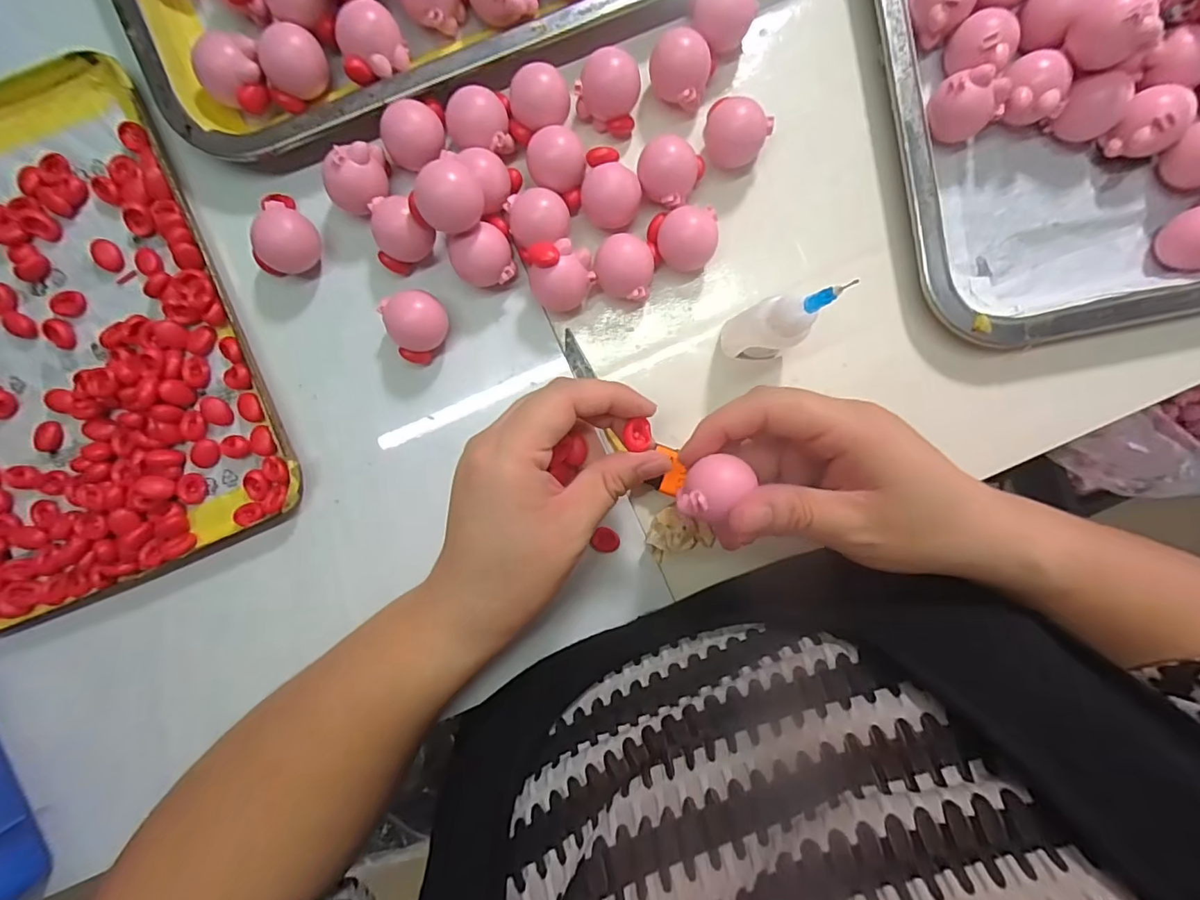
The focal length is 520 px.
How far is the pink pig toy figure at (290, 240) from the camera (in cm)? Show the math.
Edge pixels: (283, 194), (283, 276)
Physical span ~ 4.0 cm
Span in pixels = 276 - 194 = 82 px
Depth = focal length * physical span / span in pixels = 520 * 4.0 / 82 = 25.4 cm
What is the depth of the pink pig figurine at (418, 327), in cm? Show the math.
Edge pixels: (414, 289), (414, 364)
Physical span ~ 3.7 cm
Span in pixels = 364 - 289 = 75 px
Depth = focal length * physical span / span in pixels = 520 * 3.7 / 75 = 25.7 cm
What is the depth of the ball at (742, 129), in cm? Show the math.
Edge pixels: (737, 95), (737, 171)
Physical span ~ 3.8 cm
Span in pixels = 171 - 95 = 76 px
Depth = focal length * physical span / span in pixels = 520 * 3.8 / 76 = 26.0 cm
